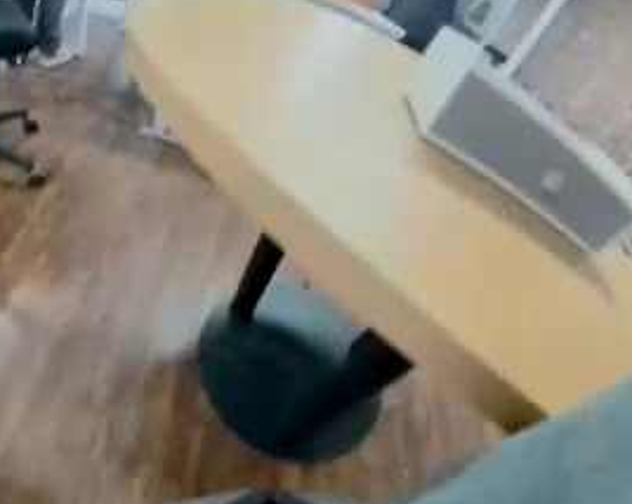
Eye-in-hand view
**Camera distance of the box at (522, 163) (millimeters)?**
318

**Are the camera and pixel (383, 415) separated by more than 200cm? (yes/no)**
No.

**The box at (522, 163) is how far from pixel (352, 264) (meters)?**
0.250

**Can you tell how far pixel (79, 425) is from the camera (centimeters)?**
64.5

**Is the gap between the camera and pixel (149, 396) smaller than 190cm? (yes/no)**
Yes.

